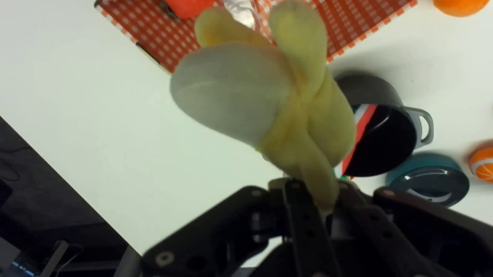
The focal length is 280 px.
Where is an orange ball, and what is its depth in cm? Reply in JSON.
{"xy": [482, 159], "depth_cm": 39.9}
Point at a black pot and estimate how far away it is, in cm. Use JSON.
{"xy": [391, 139], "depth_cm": 36.5}
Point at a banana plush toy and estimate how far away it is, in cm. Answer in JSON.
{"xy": [255, 87], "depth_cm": 12.1}
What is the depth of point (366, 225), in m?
0.09
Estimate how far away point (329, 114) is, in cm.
13.1
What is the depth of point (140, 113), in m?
0.46
